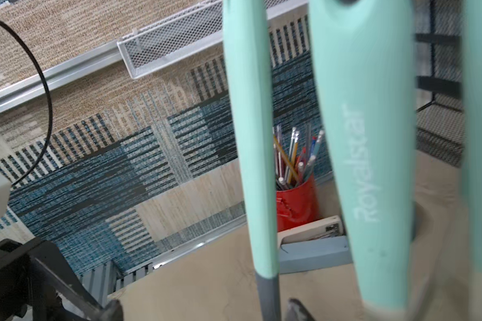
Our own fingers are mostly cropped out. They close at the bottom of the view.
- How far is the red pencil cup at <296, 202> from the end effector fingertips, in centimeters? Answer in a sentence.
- The straight-line distance between the gripper tips and the red pencil cup at <296, 202> is 39.2 centimeters.
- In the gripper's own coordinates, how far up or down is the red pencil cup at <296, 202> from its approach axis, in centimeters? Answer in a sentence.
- The up/down move of the end effector in its own frame that lines it up with the red pencil cup at <296, 202> is 16.9 centimeters down.
